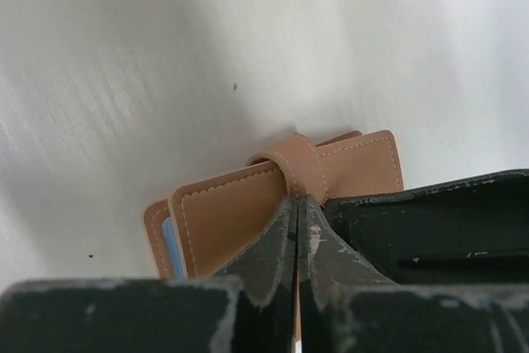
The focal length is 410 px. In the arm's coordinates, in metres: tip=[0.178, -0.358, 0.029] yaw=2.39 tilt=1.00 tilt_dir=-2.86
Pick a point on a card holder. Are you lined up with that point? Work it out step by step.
Card holder: at (227, 209)
Where the gripper would land, going straight down: (265, 196)
Gap right in the image ≈ -0.028 m
Gap up in the image ≈ 0.002 m
Image right, in the arm's axes = (cos(yaw), sin(yaw)) = (cos(2.39), sin(2.39)) = (-0.731, 0.683)
Image up, in the arm's axes = (-sin(yaw), cos(yaw)) = (-0.683, -0.731)
Move = gap right × image right + gap up × image up = -0.028 × (-0.731, 0.683) + 0.002 × (-0.683, -0.731) = (0.019, -0.021) m
Goal = tip + move = (0.178, -0.358) + (0.019, -0.021) = (0.197, -0.379) m
Length of the move = √(0.019² + (-0.021)²) = 0.028 m
Lined up (within 0.02 m)? 0.028 ≥ 0.02, so no
